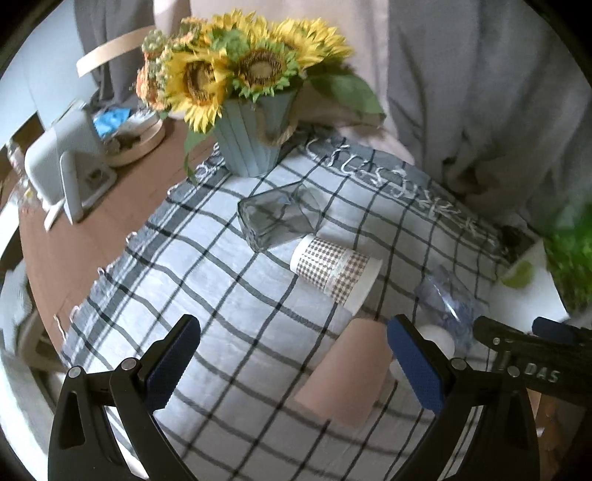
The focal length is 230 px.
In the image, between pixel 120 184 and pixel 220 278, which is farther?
pixel 120 184

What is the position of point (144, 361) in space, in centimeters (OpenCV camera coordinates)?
(-5.6, 4.1, 6.5)

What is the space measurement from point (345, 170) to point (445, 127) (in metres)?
0.20

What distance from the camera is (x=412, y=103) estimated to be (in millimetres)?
308

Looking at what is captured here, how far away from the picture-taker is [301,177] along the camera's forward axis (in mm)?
380

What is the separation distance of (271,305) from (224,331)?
0.211 feet

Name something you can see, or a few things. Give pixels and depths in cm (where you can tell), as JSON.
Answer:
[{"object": "checked cloth", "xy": [207, 281], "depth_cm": 27.1}, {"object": "houndstooth paper cup", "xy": [335, 268], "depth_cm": 23.5}, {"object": "grey glass tumbler", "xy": [278, 218]}, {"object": "pink cup", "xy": [344, 374], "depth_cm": 17.7}, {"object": "sunflower vase", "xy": [252, 144], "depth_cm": 30.2}]

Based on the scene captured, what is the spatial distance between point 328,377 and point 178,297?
0.652 feet

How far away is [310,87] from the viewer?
0.31 m

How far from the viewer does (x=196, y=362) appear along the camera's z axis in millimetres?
220

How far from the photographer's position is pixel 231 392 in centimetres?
20.9

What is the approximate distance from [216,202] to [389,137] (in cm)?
35.0

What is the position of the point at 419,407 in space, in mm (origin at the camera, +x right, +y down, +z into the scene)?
(161, 200, 207)

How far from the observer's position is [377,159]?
14.90 inches

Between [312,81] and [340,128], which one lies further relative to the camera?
[340,128]

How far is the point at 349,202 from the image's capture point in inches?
14.28

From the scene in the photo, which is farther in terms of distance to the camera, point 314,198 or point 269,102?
point 314,198

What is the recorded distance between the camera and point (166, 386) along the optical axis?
0.07 meters
